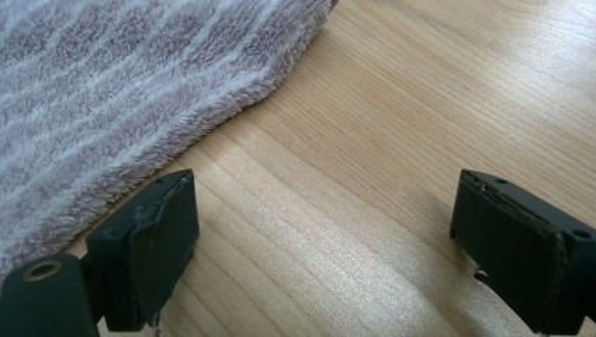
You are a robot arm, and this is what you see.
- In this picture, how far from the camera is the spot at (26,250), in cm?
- roughly 9.2 cm
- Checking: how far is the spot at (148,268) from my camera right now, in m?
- roughly 0.064 m
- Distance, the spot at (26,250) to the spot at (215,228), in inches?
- roughly 2.2 in
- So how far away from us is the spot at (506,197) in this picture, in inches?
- roughly 2.7 in
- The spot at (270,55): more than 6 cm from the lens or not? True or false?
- true
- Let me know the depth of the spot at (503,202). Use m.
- roughly 0.069 m
